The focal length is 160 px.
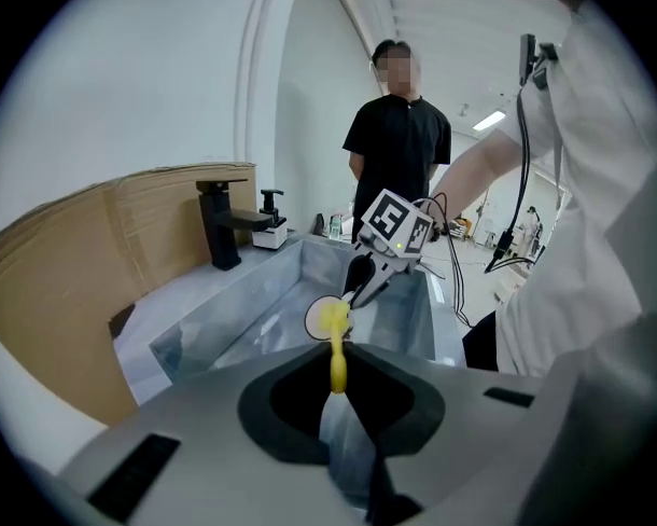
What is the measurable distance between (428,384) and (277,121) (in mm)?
987

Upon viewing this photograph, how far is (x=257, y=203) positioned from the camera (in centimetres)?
43.2

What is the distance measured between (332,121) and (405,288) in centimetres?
137.0

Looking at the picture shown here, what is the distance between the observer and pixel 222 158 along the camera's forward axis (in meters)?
0.31

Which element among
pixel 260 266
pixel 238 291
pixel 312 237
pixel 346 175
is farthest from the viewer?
pixel 346 175

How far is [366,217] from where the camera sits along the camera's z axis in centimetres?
24.8

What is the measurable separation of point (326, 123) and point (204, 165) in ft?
3.79

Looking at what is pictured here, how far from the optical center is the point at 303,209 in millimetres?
1077

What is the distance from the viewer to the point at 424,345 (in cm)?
21.8

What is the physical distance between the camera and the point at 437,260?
2336 mm

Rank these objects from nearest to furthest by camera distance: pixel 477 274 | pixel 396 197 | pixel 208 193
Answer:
pixel 396 197 < pixel 208 193 < pixel 477 274

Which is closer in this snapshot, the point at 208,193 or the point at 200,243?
the point at 208,193

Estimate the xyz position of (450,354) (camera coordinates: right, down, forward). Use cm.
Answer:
(16.4, 12.3, 16.9)

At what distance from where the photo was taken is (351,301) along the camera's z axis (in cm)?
27.3

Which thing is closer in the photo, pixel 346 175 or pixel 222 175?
pixel 222 175

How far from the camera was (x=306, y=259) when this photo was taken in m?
0.48

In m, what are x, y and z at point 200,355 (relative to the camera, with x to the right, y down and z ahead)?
(-0.228, 0.163, 0.224)

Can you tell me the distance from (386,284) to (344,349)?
17.9 cm

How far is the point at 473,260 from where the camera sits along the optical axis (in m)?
2.47

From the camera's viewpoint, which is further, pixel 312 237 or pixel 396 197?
pixel 312 237

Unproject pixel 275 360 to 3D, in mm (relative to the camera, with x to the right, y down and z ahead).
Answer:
(-28, 50, 74)

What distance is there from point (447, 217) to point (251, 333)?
0.45m

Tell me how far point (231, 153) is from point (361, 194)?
65.6 cm
